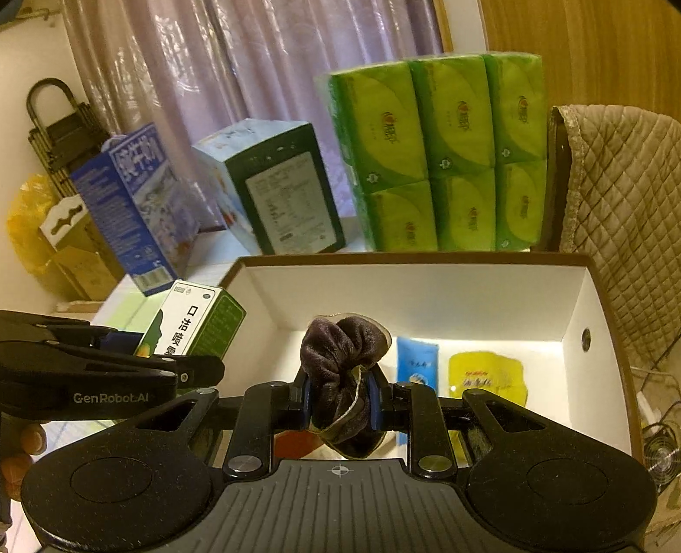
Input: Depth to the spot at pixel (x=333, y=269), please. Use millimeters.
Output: 303 mm
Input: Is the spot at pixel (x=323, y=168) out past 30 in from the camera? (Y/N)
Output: N
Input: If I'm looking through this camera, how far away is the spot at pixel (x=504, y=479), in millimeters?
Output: 47 mm
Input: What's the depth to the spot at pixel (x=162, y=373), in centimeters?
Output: 12.2 cm
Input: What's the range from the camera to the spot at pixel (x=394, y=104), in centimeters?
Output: 28.7 cm
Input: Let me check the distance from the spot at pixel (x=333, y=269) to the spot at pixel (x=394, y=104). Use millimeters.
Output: 175 mm
